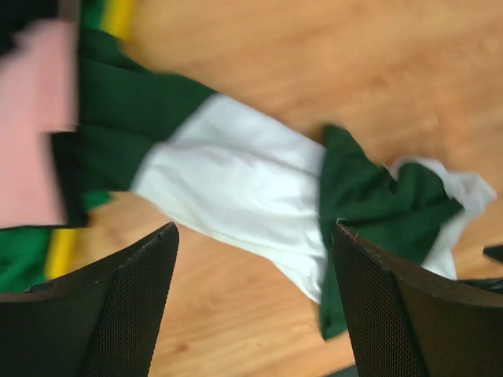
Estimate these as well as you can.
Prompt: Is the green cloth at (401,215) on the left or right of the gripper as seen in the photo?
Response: right

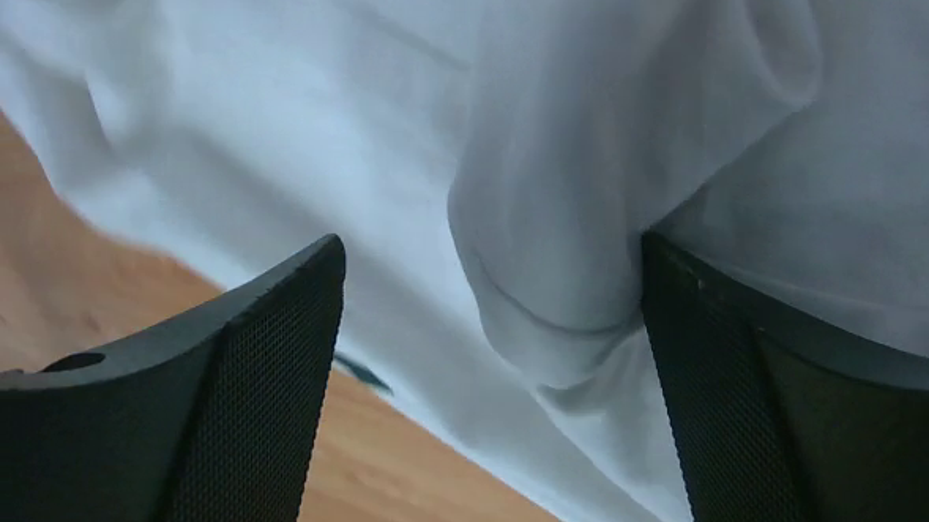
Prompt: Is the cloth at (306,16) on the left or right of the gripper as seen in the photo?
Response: left

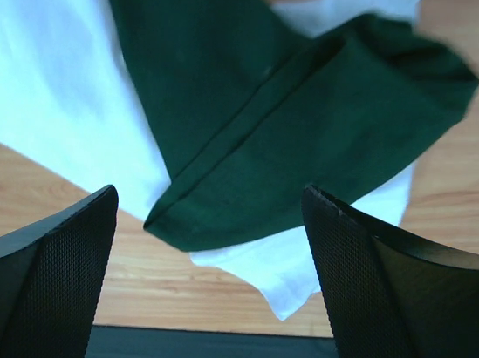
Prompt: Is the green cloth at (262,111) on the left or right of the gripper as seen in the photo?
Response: right

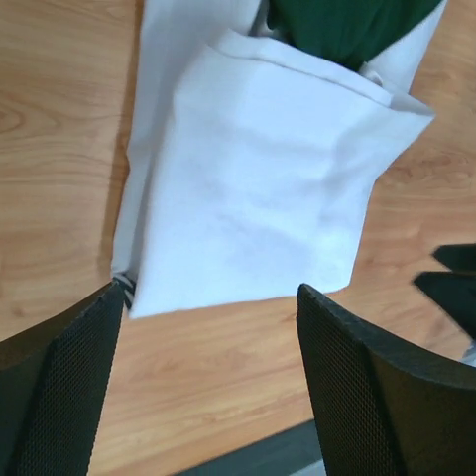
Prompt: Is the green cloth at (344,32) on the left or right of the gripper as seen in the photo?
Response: right

